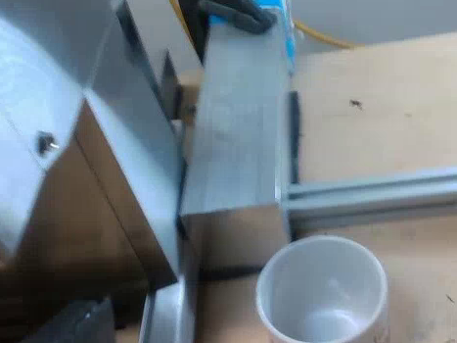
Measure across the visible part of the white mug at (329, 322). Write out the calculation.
Actual size ≈ 7.6 cm
Edge pixels: (264, 326), (389, 320)
Apparent size = √((389 - 264)² + (326 - 320)²) = 125 px
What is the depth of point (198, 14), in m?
0.651
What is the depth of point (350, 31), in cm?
117.4
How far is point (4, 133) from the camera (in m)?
0.256
